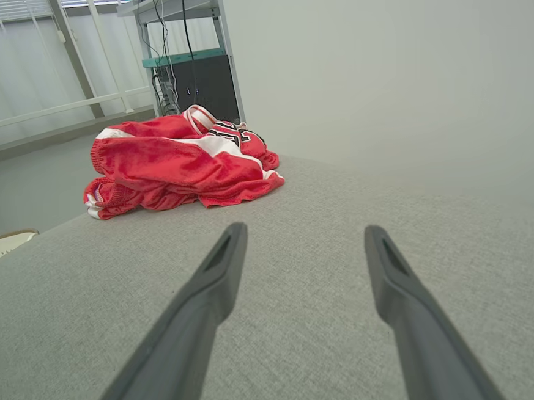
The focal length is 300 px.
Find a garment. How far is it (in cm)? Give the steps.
Pixel: (184, 157)
Edge pixels: (94, 168), (266, 149)
Apparent span = √((266 - 94)² + (168 - 149)²) = 173 px
Physical span ≈ 22.2 cm
Distance = focal length × physical span / apparent span = 300 × 22.2 / 173 = 38.5 cm
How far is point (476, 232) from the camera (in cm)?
28.2
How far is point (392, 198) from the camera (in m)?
0.36
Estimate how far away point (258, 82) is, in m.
0.94
